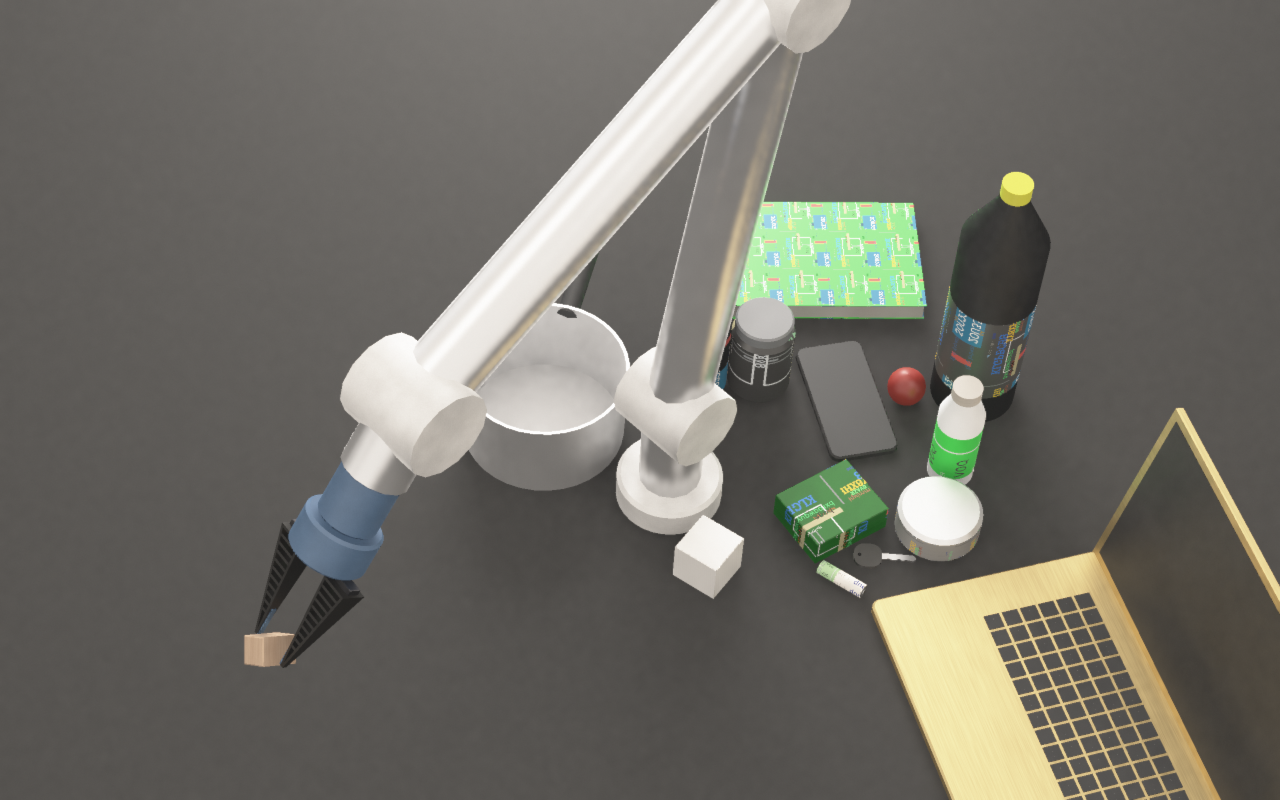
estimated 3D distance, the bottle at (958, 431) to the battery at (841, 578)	0.19 metres
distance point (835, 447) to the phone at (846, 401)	0.06 metres
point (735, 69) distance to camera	2.03 metres
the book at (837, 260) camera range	2.69 metres
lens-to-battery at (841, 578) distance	2.44 metres
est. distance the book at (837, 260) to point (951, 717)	0.57 metres
